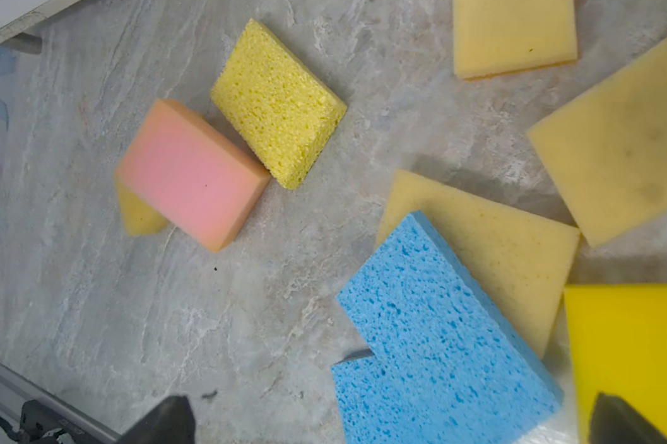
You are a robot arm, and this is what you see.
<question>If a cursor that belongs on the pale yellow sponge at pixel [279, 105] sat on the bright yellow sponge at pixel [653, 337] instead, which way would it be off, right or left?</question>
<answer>right</answer>
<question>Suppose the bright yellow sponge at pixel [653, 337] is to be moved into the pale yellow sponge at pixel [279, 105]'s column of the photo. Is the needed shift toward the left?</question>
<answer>yes</answer>
